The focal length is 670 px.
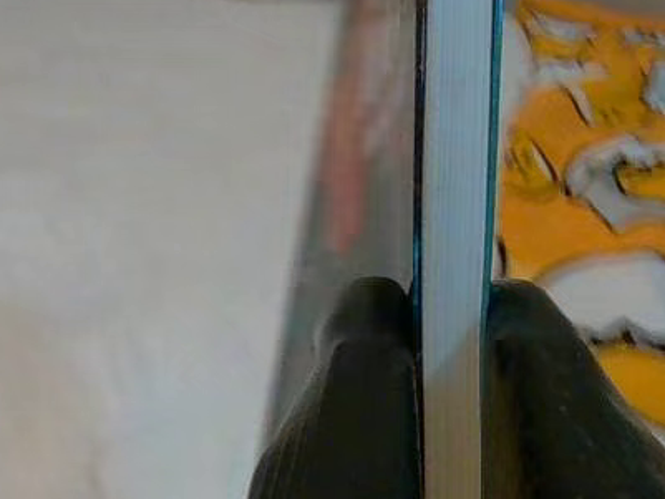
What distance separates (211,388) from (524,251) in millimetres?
217

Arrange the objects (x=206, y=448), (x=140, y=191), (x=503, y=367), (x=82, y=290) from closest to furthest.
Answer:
(x=503, y=367) → (x=206, y=448) → (x=82, y=290) → (x=140, y=191)

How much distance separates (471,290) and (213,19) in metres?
0.858

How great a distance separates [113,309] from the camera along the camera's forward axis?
1.221 ft

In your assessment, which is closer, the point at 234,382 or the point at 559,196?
the point at 234,382

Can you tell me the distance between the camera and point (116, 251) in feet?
1.384

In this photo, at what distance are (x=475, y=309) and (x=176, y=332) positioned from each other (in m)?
0.295

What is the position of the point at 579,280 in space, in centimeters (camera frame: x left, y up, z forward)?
(-15.0, -1.9, 39.7)

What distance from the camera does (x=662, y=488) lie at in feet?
0.197

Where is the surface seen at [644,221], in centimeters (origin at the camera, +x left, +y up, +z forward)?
(-22.7, 2.0, 47.3)

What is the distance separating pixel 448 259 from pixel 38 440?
0.264 meters

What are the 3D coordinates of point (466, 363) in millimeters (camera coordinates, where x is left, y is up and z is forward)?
(-17, -14, 84)

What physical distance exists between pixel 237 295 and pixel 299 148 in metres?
0.213

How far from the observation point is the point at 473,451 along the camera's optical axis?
0.278 feet

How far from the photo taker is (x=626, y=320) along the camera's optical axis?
1.189ft

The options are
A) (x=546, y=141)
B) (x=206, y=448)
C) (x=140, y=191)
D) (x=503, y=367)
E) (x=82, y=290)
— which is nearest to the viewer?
(x=503, y=367)

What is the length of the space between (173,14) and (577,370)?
89.4 cm

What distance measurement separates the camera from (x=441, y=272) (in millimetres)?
83

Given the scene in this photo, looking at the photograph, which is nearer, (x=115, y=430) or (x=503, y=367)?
(x=503, y=367)

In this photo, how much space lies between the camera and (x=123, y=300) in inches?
14.96

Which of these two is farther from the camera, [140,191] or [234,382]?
[140,191]

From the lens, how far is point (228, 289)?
1.301ft

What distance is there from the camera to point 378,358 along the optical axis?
3.05 inches
